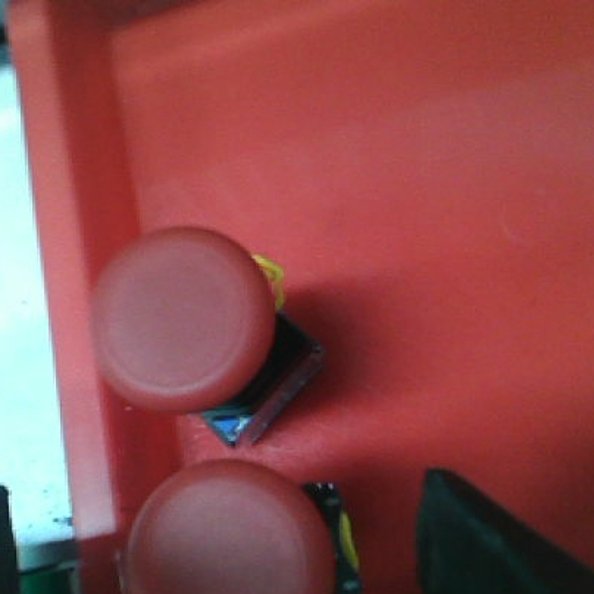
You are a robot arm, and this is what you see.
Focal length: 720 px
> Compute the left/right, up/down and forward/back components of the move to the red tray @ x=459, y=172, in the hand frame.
Right: 7.0 centimeters, up: 4.0 centimeters and forward: 12.3 centimeters.
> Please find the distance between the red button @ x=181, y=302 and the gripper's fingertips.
Approx. 4.8 centimeters.
